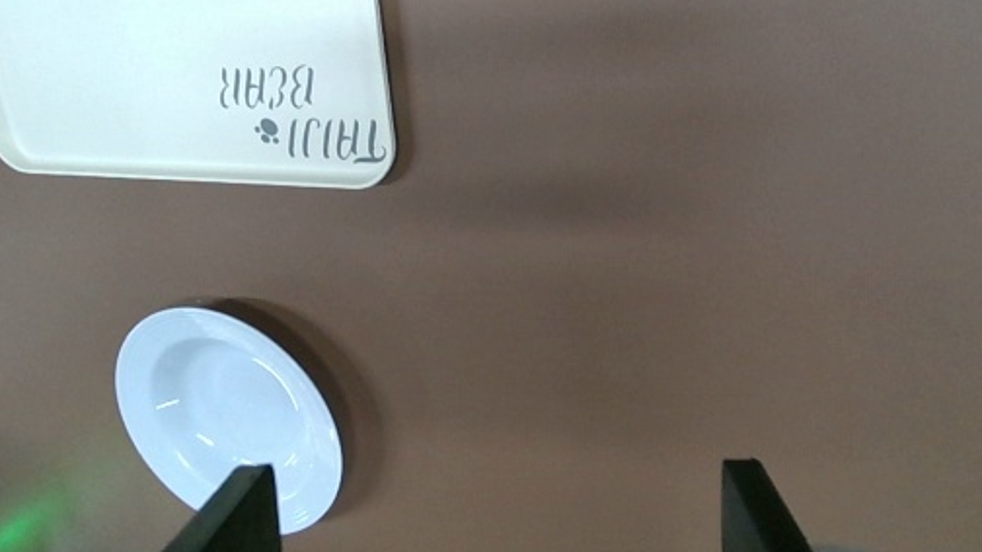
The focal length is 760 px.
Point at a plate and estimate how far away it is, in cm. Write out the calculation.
Position in the image: (217, 398)
Edges: (134, 327), (322, 514)
Size in the image = sqrt((322 - 134)^2 + (514 - 327)^2) = 265 px
Physical size ≈ 21.7 cm
Distance from the camera = focal length * physical size / size in the image = 760 * 21.7 / 265 = 62.2 cm
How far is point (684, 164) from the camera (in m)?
0.466
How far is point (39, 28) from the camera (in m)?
0.580
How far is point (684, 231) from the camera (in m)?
0.480
